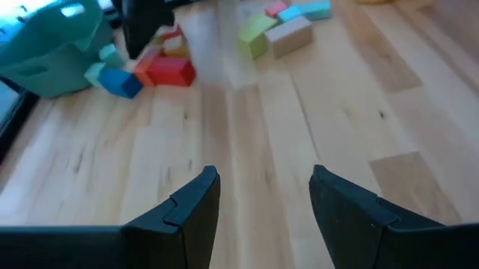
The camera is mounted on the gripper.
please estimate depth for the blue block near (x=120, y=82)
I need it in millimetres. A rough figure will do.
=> 356
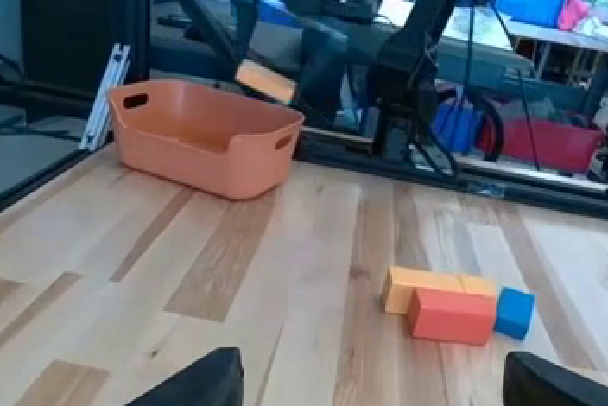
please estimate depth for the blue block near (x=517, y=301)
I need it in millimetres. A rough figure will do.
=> 483
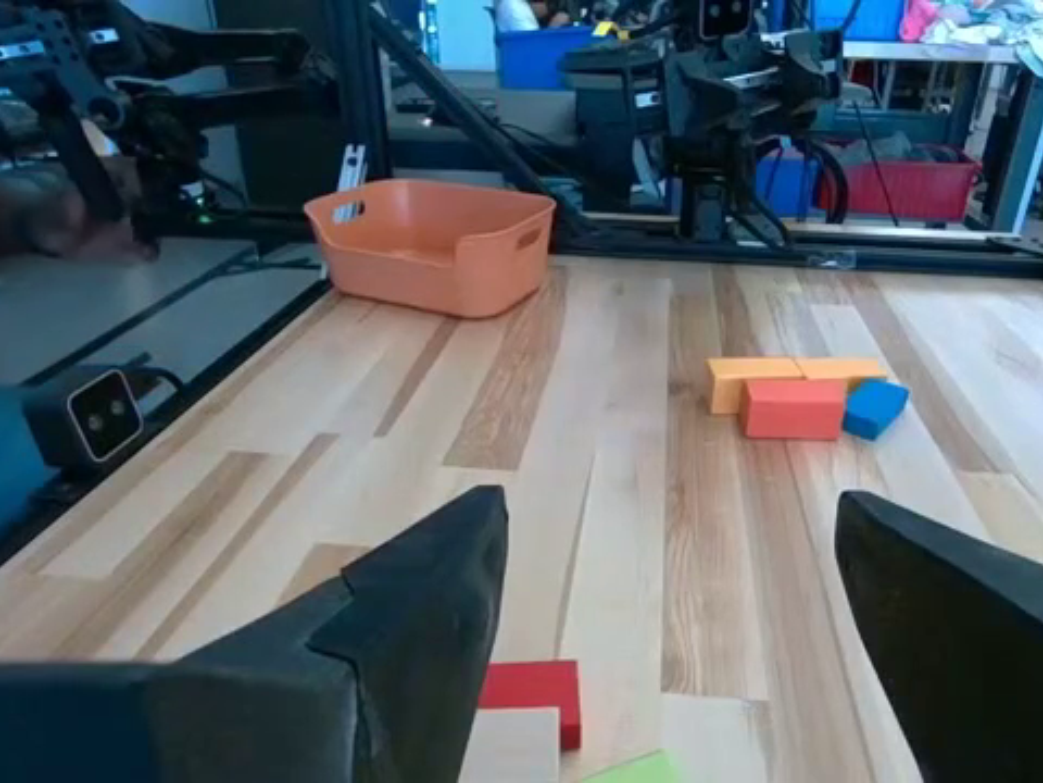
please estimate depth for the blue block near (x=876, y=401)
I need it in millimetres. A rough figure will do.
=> 473
